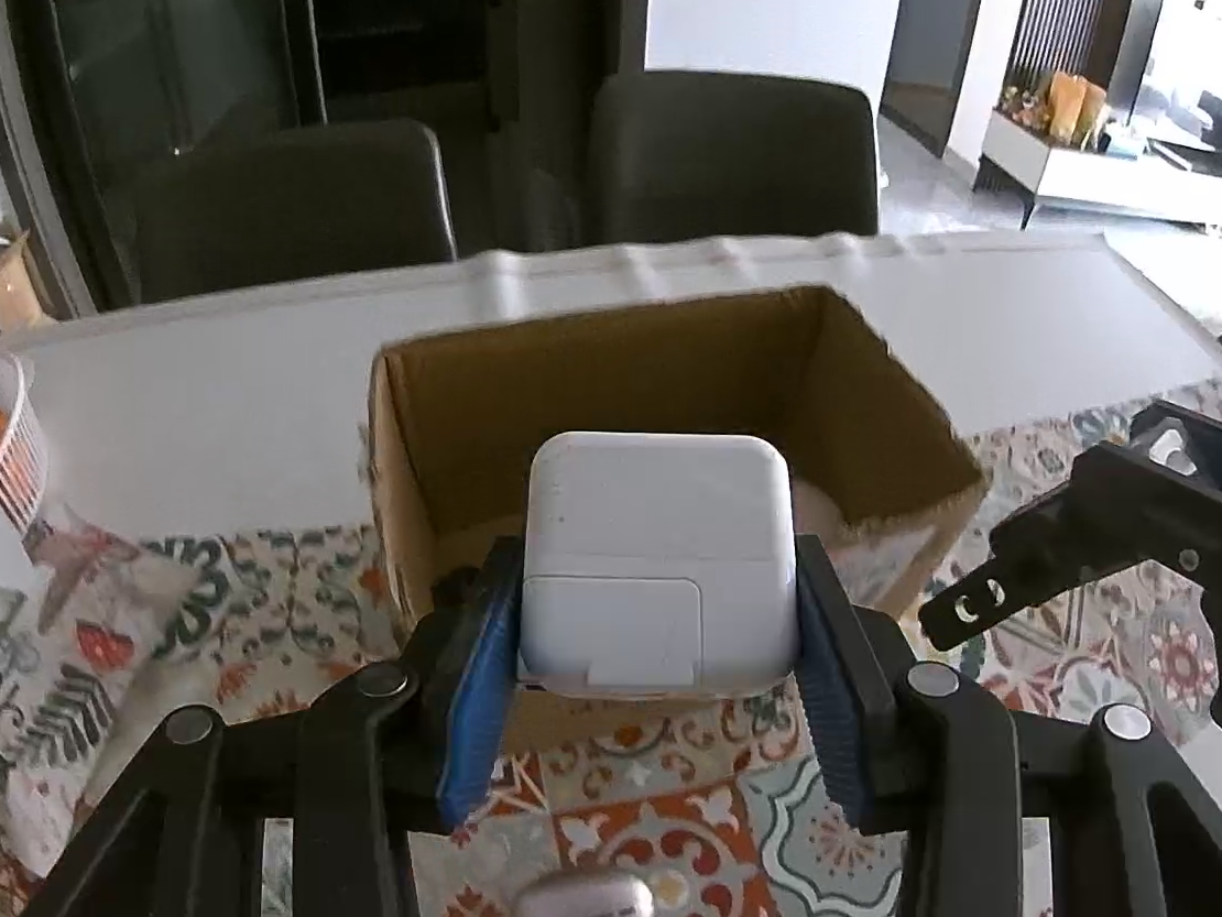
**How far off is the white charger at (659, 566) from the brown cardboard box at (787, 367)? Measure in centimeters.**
Best guess: 29.4 cm.

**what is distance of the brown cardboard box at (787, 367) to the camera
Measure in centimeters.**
About 38.4 cm from the camera.

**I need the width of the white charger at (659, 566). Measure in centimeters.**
I'd say 4.3 cm.

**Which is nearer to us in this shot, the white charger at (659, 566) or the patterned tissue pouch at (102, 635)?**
Pretty sure it's the white charger.

